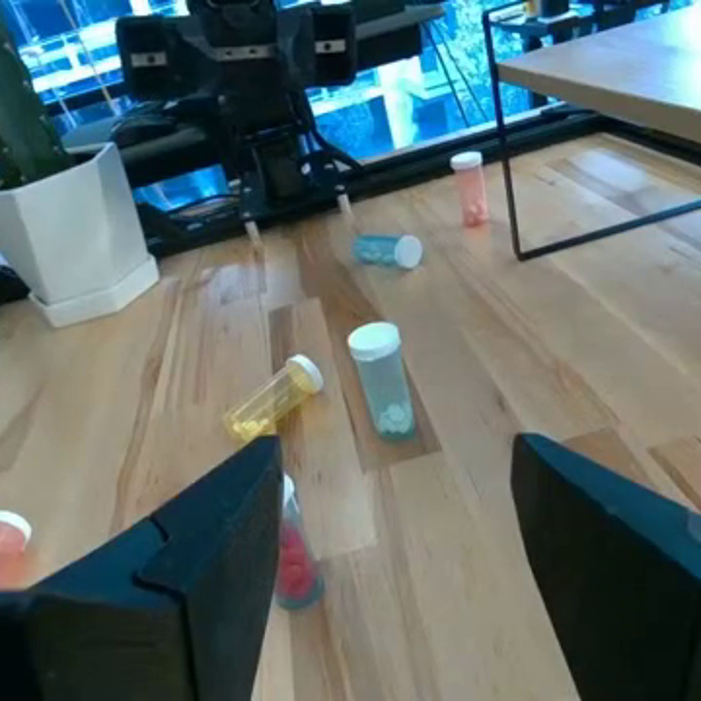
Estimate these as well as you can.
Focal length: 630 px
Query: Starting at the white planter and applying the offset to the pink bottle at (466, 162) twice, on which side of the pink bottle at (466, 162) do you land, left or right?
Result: right
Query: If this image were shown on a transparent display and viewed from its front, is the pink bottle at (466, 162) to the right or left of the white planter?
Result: right
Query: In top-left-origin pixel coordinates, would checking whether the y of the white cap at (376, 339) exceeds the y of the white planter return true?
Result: yes
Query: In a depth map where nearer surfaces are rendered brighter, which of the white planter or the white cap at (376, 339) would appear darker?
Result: the white planter
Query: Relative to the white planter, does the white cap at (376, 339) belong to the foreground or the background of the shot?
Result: the foreground
